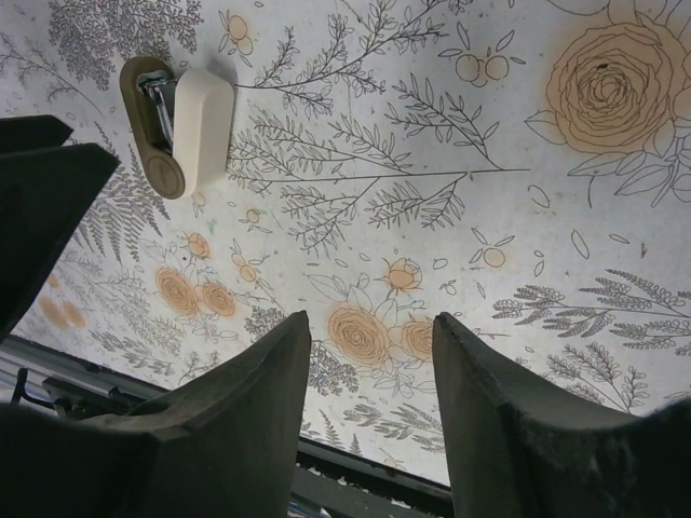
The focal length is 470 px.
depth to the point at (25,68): 30cm
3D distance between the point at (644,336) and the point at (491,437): 14cm
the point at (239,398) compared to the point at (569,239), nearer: the point at (239,398)
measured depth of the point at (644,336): 18cm
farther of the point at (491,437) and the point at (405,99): the point at (405,99)
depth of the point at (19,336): 55cm
